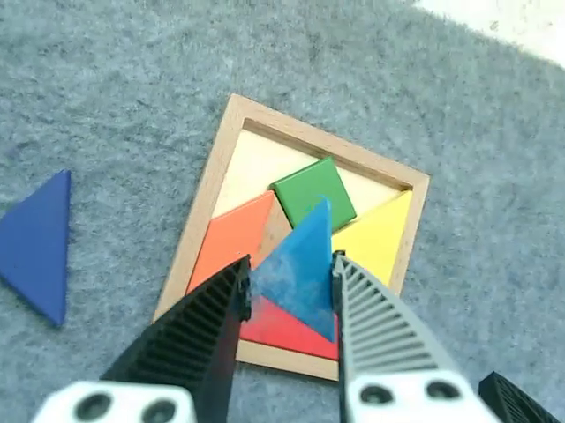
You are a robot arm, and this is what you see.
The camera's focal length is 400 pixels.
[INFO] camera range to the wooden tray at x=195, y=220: 182 mm
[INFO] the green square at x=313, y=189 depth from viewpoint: 200 mm
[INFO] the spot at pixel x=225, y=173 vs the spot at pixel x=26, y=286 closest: the spot at pixel x=26, y=286
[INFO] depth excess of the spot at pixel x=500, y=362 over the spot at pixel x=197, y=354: 157 mm
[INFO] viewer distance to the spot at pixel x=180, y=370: 84 mm
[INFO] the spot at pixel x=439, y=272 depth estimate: 234 mm
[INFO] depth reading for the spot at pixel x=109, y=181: 178 mm
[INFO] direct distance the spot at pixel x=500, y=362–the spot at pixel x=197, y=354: 228 mm
